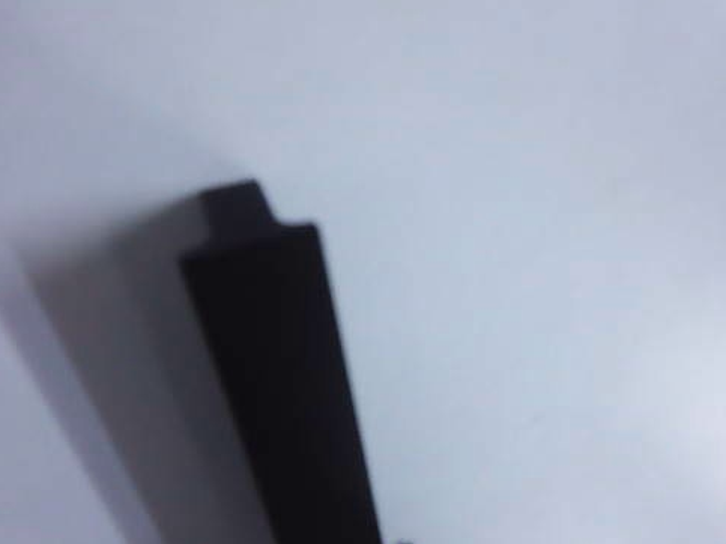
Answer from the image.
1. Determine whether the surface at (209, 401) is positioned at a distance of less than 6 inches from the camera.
yes
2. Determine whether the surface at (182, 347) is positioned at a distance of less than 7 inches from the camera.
yes
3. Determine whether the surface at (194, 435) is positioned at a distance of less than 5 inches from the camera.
yes
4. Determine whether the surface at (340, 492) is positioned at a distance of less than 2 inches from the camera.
no
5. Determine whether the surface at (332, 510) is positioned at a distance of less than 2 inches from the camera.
no
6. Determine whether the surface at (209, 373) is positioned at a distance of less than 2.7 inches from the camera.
no
